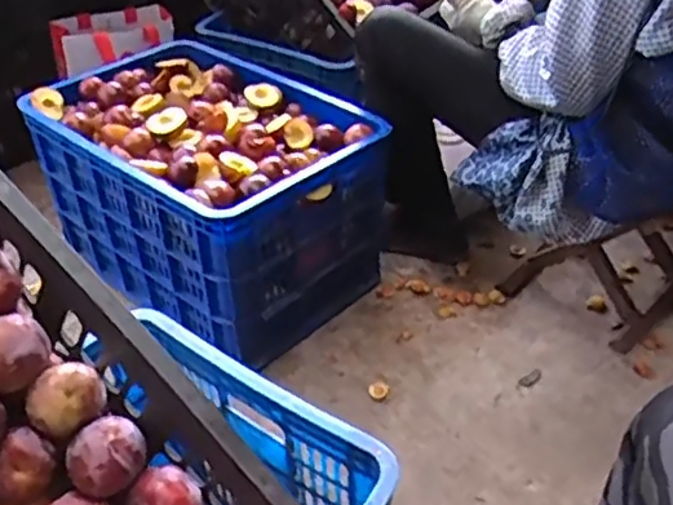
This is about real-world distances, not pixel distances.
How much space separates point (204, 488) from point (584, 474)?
644mm

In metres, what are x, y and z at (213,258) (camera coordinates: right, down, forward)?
(-0.174, 0.009, 1.043)

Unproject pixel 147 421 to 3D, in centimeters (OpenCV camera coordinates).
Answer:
(-14.7, 13.2, 57.2)

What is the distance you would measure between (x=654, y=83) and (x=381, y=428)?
599mm

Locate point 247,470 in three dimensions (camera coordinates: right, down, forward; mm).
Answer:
(-61, 151, 508)

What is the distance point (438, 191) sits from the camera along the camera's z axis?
1.327 meters

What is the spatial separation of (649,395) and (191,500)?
844mm

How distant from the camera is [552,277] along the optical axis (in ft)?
4.552

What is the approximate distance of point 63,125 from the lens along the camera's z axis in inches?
46.02

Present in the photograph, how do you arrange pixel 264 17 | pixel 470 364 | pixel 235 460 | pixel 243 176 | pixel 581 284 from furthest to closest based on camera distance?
pixel 264 17
pixel 581 284
pixel 470 364
pixel 243 176
pixel 235 460

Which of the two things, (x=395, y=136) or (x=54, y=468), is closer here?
(x=54, y=468)

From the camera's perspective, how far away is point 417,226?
1.382 metres

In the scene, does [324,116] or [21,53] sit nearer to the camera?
[324,116]

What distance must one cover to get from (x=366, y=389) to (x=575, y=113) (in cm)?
51.1

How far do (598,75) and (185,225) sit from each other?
594 mm

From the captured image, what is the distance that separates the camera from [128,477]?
54.1 cm

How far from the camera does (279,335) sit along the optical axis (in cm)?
114.4

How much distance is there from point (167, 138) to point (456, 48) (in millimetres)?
475

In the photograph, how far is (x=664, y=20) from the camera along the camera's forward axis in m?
0.865

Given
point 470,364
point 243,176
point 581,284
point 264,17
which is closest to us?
point 243,176

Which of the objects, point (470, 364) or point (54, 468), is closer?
point (54, 468)

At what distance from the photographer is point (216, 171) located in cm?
108.5

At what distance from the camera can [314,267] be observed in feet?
3.877
